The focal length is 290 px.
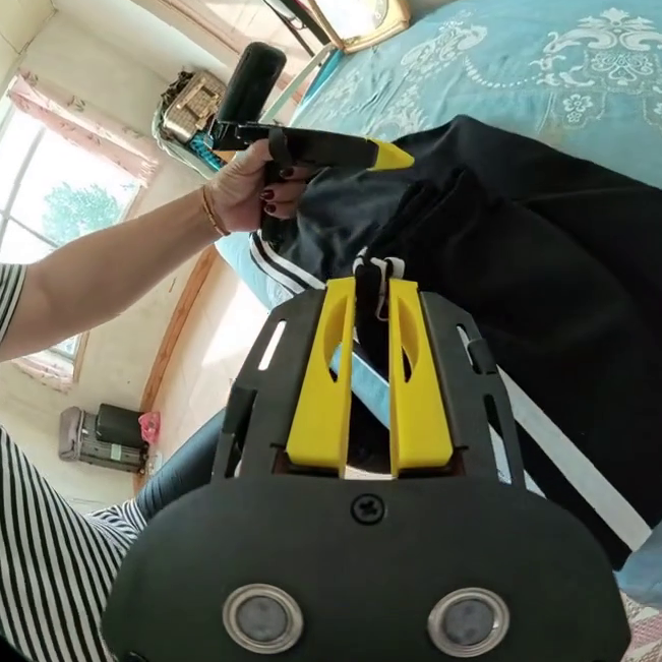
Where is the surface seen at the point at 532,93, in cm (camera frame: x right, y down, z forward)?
(26.7, -31.3, 23.1)

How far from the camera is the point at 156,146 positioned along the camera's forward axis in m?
2.187

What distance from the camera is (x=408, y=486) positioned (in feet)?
0.170

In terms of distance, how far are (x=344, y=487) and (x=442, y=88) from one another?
585mm

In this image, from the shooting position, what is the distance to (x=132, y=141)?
80.67 inches

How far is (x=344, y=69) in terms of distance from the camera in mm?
767

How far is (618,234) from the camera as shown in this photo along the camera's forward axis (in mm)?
130

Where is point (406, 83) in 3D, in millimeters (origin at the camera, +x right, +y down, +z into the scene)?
(151, -531, 453)

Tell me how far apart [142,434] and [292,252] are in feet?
11.298

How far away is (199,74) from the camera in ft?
5.045

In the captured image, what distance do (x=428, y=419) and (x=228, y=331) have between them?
7.309 feet

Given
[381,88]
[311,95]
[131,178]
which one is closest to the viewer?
[381,88]

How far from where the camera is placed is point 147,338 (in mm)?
3058

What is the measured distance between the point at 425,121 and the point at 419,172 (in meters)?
0.157

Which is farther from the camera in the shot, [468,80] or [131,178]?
[131,178]

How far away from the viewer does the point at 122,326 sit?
287.3 cm

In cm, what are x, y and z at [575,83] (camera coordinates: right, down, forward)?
(30.8, -30.6, 18.1)

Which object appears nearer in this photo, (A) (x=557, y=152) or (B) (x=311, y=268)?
(A) (x=557, y=152)

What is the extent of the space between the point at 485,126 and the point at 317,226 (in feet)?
0.934

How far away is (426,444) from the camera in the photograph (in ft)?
0.210

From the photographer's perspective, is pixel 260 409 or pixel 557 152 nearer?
pixel 260 409

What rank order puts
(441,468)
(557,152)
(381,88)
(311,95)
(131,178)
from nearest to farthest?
(441,468), (557,152), (381,88), (311,95), (131,178)

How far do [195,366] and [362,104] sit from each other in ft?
8.056
